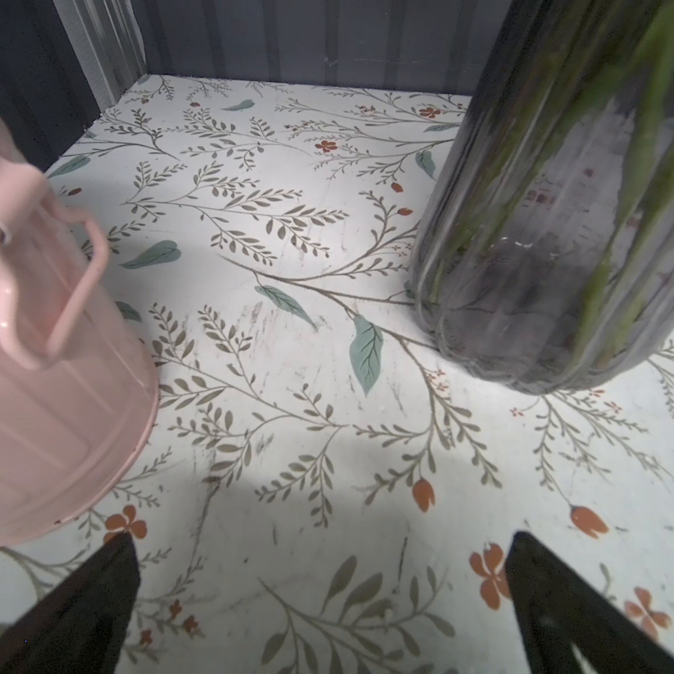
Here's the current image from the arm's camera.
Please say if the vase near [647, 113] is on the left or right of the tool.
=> Right.
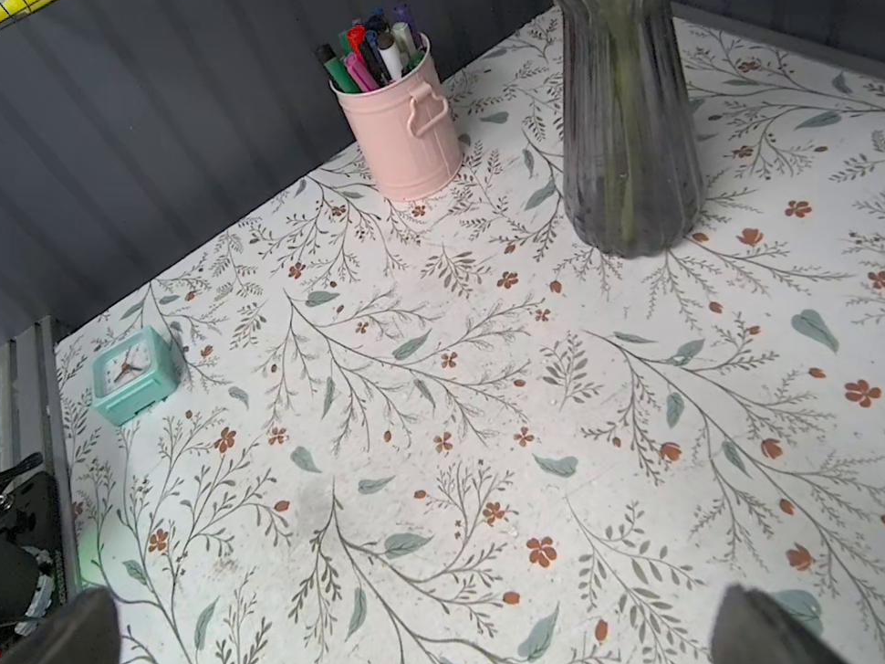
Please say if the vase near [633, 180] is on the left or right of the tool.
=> Right.
